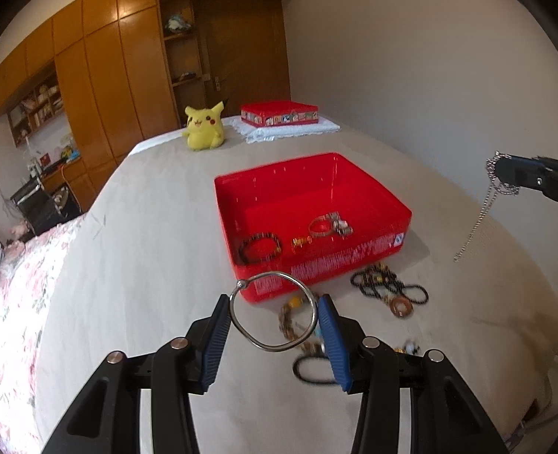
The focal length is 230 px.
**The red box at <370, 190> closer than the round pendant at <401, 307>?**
no

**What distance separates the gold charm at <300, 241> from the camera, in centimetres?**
33.6

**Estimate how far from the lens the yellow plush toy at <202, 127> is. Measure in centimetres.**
63.7

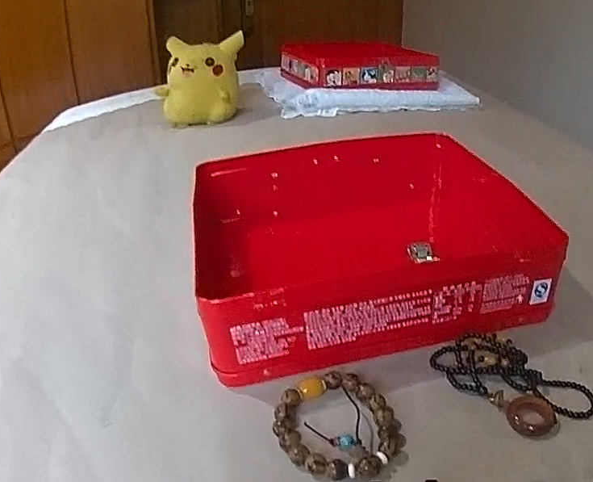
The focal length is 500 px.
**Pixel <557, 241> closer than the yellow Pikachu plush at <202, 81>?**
yes

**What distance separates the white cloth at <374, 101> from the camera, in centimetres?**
81.4

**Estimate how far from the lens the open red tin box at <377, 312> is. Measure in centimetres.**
29.3

